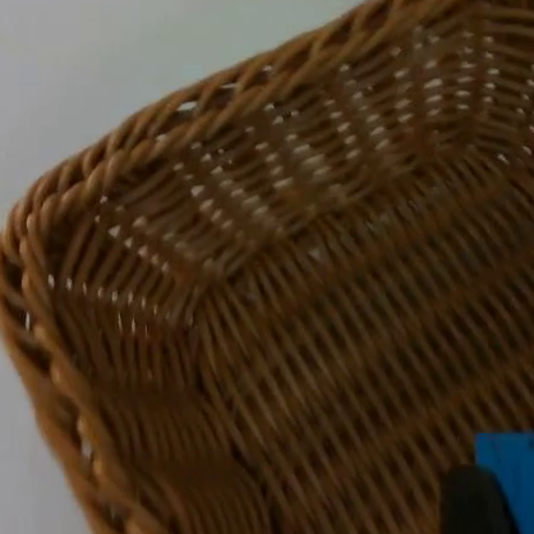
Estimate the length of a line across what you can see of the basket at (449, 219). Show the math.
Physical span: about 13.0 cm
Edges: (275, 50), (470, 456)
Span in the image = sqrt((470 - 275)^2 + (456 - 50)^2) = 450 px
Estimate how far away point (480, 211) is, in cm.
26.4
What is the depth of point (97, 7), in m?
0.301
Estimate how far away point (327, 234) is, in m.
0.256
